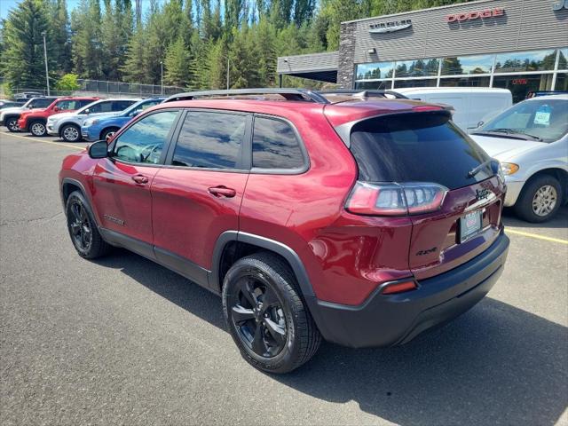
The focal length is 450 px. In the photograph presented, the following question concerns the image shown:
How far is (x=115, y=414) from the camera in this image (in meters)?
2.46

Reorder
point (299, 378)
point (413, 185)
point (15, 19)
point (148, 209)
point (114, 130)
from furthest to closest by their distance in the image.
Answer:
point (15, 19), point (114, 130), point (148, 209), point (299, 378), point (413, 185)

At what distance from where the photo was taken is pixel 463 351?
311 cm

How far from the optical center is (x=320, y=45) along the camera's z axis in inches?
2635

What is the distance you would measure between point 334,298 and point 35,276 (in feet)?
10.7

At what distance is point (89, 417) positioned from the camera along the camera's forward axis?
8.00 ft

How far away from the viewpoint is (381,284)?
227 centimetres

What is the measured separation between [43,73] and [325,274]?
6433 cm

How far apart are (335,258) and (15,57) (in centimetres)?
6461

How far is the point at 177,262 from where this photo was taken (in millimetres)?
3404

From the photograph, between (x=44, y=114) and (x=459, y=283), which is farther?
(x=44, y=114)

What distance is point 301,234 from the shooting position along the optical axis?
8.06ft

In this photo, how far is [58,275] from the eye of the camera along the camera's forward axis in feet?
14.2

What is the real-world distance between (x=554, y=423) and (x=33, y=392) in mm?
2960

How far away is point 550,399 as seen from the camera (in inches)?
103

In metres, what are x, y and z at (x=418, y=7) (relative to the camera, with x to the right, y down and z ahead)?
(12.89, -19.69, 42.66)

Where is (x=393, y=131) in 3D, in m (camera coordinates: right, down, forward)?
(0.63, -0.47, 2.56)

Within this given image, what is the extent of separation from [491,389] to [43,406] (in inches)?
104

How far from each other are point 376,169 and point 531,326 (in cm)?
211

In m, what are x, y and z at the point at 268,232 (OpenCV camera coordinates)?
(-0.09, 0.11, 2.62)

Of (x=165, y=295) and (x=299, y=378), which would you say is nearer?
(x=299, y=378)

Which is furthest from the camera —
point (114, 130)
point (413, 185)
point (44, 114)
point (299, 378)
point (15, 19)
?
point (15, 19)
